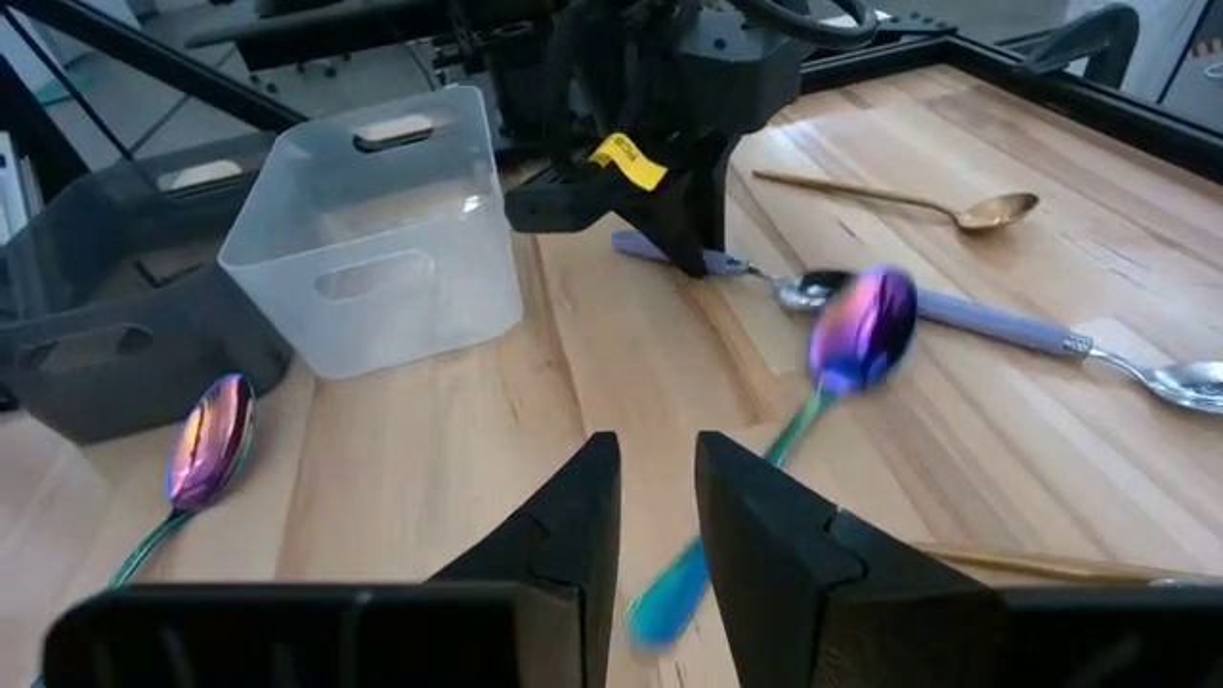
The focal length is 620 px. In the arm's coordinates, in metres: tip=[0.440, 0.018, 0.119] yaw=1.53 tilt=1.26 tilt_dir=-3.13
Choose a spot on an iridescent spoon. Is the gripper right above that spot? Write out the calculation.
Iridescent spoon: at (868, 318)
Where the gripper would land: below the picture
Error right in the picture ≈ 0.094 m
Error up in the picture ≈ 0.153 m
Picture right, in the arm's axes = (cos(yaw), sin(yaw)) = (cos(1.53), sin(1.53)) = (0.041, 0.999)
Picture up, in the arm's axes = (-sin(yaw), cos(yaw)) = (-0.999, 0.041)
Move = error right × picture right + error up × picture up = 0.094 × (0.041, 0.999) + 0.153 × (-0.999, 0.041) = (-0.149, 0.100) m
New position = tip + move = (0.440, 0.018) + (-0.149, 0.100) = (0.291, 0.118) m
Distance to move = √((-0.149)² + 0.100²) = 0.179 m
Lined up (within 0.02 m)? 0.179 ≥ 0.02, so no
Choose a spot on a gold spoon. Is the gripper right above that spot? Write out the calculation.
Gold spoon: at (1000, 211)
Where the gripper would land: below the picture
Error right in the picture ≈ 0.203 m
Error up in the picture ≈ 0.255 m
Picture right, in the arm's axes = (cos(yaw), sin(yaw)) = (cos(1.53), sin(1.53)) = (0.041, 0.999)
Picture up, in the arm's axes = (-sin(yaw), cos(yaw)) = (-0.999, 0.041)
Move = error right × picture right + error up × picture up = 0.203 × (0.041, 0.999) + 0.255 × (-0.999, 0.041) = (-0.246, 0.213) m
New position = tip + move = (0.440, 0.018) + (-0.246, 0.213) = (0.194, 0.231) m
Distance to move = √((-0.246)² + 0.213²) = 0.325 m
Lined up (within 0.02 m)? 0.325 ≥ 0.02, so no
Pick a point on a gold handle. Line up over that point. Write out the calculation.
Gold handle: at (809, 182)
Where the gripper would land: below the picture
Error right in the picture ≈ 0.112 m
Error up in the picture ≈ 0.331 m
Picture right, in the arm's axes = (cos(yaw), sin(yaw)) = (cos(1.53), sin(1.53)) = (0.041, 0.999)
Picture up, in the arm's axes = (-sin(yaw), cos(yaw)) = (-0.999, 0.041)
Move = error right × picture right + error up × picture up = 0.112 × (0.041, 0.999) + 0.331 × (-0.999, 0.041) = (-0.326, 0.125) m
New position = tip + move = (0.440, 0.018) + (-0.326, 0.125) = (0.114, 0.143) m
Distance to move = √((-0.326)² + 0.125²) = 0.349 m
Lined up to begin with (within 0.02 m)? 0.349 ≥ 0.02, so no
